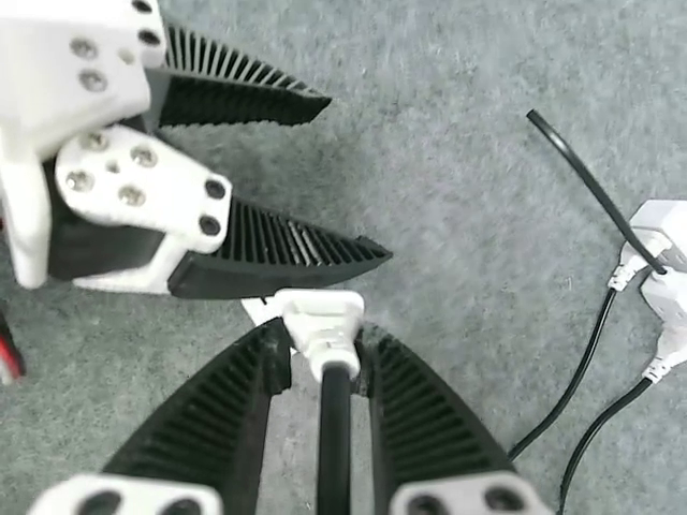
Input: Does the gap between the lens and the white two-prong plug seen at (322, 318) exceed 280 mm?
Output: no
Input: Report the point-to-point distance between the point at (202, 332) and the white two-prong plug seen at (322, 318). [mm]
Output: 134 mm
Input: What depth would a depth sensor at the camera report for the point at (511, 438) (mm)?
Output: 290 mm
